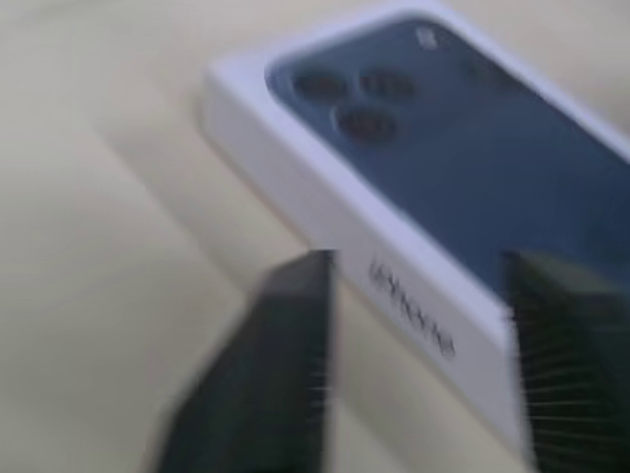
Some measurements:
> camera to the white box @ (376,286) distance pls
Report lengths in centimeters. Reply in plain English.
From the lens, the white box @ (376,286) is about 16.6 cm away.
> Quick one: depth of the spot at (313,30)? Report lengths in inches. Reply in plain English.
The spot at (313,30) is at a depth of 8.1 in.
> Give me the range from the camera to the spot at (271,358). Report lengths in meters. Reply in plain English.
Relative to the camera, the spot at (271,358) sits at a depth of 0.072 m.
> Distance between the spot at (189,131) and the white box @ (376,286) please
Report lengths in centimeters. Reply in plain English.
The distance separating the spot at (189,131) and the white box @ (376,286) is roughly 7.7 cm.
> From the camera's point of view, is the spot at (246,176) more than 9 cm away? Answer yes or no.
yes
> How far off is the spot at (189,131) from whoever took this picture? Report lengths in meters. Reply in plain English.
Relative to the camera, the spot at (189,131) sits at a depth of 0.200 m.
